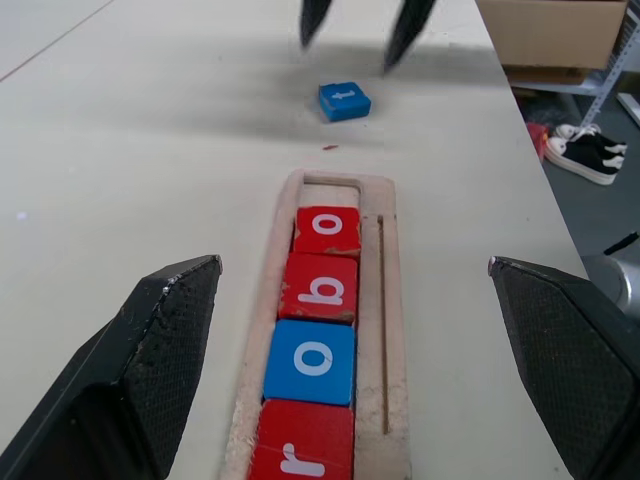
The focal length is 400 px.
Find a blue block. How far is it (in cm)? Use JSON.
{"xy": [310, 367], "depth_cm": 14.4}
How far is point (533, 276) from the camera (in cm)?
8.4
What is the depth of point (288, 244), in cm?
18.8
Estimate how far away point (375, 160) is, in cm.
24.2
